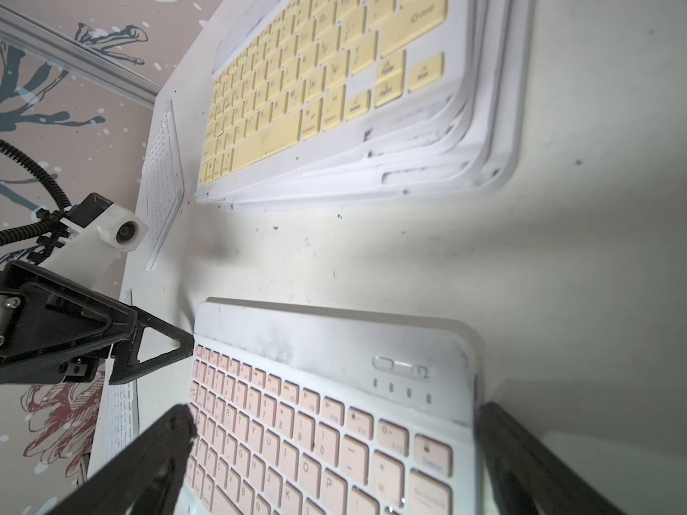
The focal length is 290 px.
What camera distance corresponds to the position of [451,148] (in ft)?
0.36

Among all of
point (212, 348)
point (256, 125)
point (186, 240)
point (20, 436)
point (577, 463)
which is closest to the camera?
point (577, 463)

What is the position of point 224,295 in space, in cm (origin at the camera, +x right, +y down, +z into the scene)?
(-10.1, 3.0, 24.3)

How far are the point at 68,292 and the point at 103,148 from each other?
579 millimetres

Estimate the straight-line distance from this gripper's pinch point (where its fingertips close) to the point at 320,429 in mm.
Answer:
53

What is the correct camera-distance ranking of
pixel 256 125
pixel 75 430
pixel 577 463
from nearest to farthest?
1. pixel 577 463
2. pixel 256 125
3. pixel 75 430

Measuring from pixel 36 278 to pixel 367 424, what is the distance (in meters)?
0.21

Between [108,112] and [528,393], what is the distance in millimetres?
811

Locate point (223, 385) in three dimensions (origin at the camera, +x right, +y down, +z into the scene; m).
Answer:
(-0.088, 0.088, 0.211)

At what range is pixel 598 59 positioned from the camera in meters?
0.09

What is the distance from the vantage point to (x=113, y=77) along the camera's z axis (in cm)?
57.8

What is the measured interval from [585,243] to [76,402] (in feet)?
2.67

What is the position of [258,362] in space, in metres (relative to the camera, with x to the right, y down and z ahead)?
(-0.055, 0.062, 0.185)

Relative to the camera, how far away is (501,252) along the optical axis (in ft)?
0.34

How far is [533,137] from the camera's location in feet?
0.34

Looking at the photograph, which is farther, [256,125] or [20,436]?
[20,436]

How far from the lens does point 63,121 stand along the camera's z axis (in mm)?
539

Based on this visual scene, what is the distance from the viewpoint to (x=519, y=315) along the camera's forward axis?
9.8 cm

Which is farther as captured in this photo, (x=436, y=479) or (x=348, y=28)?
(x=348, y=28)

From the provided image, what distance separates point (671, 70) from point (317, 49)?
0.455 feet

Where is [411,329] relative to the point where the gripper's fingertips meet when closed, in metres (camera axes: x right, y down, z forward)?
(0.030, -0.023, 0.022)

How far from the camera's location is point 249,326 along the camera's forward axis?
0.20 m

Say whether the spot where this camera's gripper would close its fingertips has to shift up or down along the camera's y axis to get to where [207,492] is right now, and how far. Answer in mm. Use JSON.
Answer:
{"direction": "down", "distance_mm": 106}

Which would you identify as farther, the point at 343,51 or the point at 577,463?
the point at 343,51

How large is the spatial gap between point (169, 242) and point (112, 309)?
0.22m

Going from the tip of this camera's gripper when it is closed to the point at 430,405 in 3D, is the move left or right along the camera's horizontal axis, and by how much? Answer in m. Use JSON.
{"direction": "right", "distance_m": 0.034}

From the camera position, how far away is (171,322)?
323 millimetres
